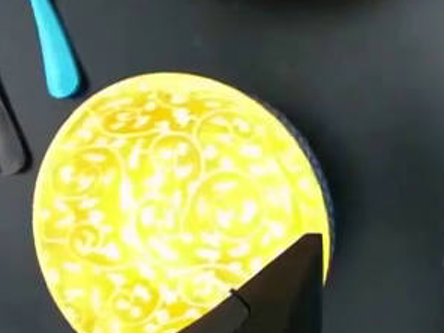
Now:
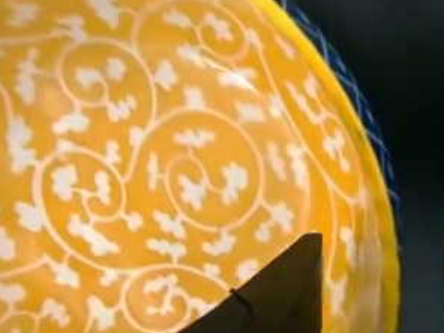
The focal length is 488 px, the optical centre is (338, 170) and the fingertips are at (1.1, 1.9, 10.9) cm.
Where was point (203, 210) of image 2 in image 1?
[230, 229]
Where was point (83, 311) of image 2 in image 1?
[157, 293]
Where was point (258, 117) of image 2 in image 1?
[262, 172]
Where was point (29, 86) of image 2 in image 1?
[136, 159]
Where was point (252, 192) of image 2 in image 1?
[259, 215]
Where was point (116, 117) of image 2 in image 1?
[180, 176]
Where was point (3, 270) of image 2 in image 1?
[114, 266]
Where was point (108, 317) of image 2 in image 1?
[172, 297]
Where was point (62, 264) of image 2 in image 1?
[145, 265]
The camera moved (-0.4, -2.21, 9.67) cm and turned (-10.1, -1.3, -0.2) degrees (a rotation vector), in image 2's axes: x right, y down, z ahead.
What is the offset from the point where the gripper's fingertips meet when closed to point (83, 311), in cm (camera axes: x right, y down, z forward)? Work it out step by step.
Same point in image 1: (157, 293)
Lens distortion: small
Corrected for the turn = (157, 293) rotated by (10.1, 1.3, 0.2) degrees = (174, 203)
Shift in y = 203 - 311 = -108 px
Pixels from centre = 203 - 170 = 33 px
Depth = (focal length * move down - pixels from centre * move ahead) / shift = (488 * (-2.21) - 33 * 9.67) / (-108) = (-1078.48 - 319.11) / (-108) = -1397.59 / (-108) = 12.9 cm
Right of the camera = (x - centre x) * depth / focal length = (83 - 338) * 12.9 / 488 = -6.7 cm
Down from the camera = (y - centre y) * depth / focal length = (311 - 170) * 12.9 / 488 = 3.7 cm
From the fingertips = (right, down, depth) - fingertips = (-6.7, 3.7, 12.9) - (1.1, 1.9, 10.9) = (-7.8, 1.8, 2.0) cm
Is that point where the fingertips would close? no
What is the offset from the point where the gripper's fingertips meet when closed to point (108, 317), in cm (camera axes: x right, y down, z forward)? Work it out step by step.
Same point in image 1: (172, 297)
Lens distortion: small
Corrected for the turn = (172, 297) rotated by (10.1, 1.3, 0.2) degrees = (189, 207)
Shift in y = 207 - 317 = -110 px
Pixels from centre = 207 - 170 = 37 px
Depth = (focal length * move down - pixels from centre * move ahead) / shift = (488 * (-2.21) - 37 * 9.67) / (-110) = (-1078.48 - 357.79) / (-110) = -1436.27 / (-110) = 13.1 cm
Right of the camera = (x - centre x) * depth / focal length = (108 - 338) * 13.1 / 488 = -6.2 cm
Down from the camera = (y - centre y) * depth / focal length = (317 - 170) * 13.1 / 488 = 3.9 cm
From the fingertips = (right, down, depth) - fingertips = (-6.2, 3.9, 13.1) - (1.1, 1.9, 10.9) = (-7.3, 2.0, 2.2) cm
Is that point where the fingertips would close? no
